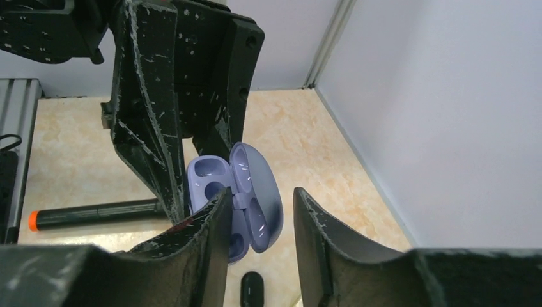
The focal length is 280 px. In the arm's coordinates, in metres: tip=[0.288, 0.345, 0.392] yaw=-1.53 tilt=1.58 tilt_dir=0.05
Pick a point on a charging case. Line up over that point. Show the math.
Charging case: at (245, 174)
Where the gripper would land: (263, 193)
Error right in the picture ≈ -0.010 m
Error up in the picture ≈ 0.013 m
Picture right, in the arm's axes = (cos(yaw), sin(yaw)) = (cos(-1.53), sin(-1.53)) = (0.041, -0.999)
Picture up, in the arm's axes = (-sin(yaw), cos(yaw)) = (0.999, 0.041)
Move = error right · picture right + error up · picture up = -0.010 · (0.041, -0.999) + 0.013 · (0.999, 0.041) = (0.013, 0.011) m
Goal = tip + move = (0.288, 0.345) + (0.013, 0.011) = (0.301, 0.356) m
Distance to move = √(0.013² + 0.011²) = 0.017 m
Already lined up (within 0.02 m)? 0.017 < 0.02, so yes
